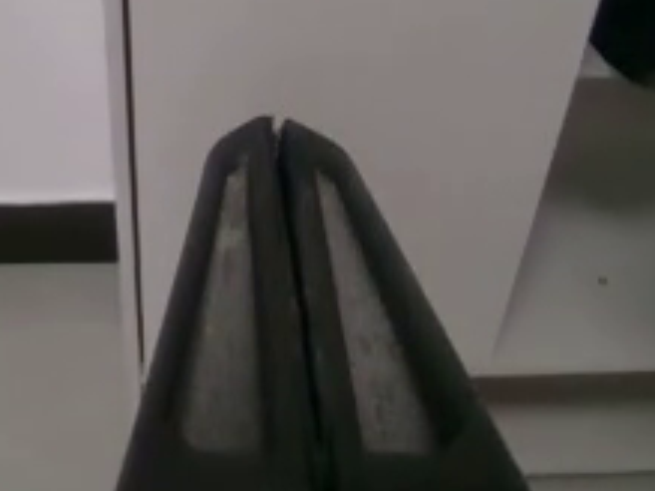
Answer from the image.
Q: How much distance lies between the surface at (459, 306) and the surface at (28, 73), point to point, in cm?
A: approx 46.1 centimetres
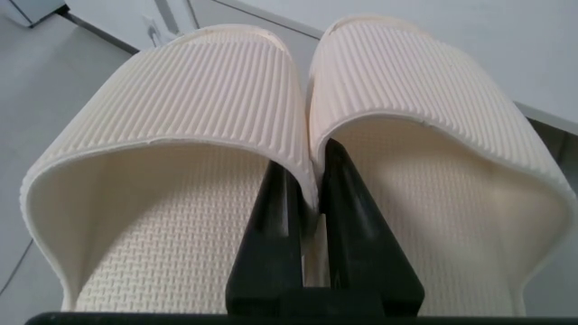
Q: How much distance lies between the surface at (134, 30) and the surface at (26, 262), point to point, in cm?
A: approx 110.7 centimetres
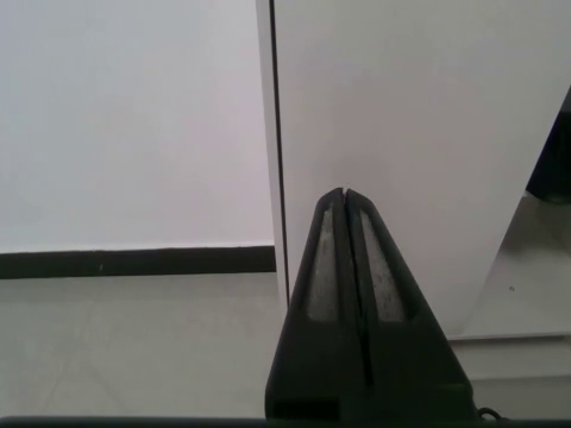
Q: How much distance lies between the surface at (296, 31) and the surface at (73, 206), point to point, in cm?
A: approx 69.5 centimetres
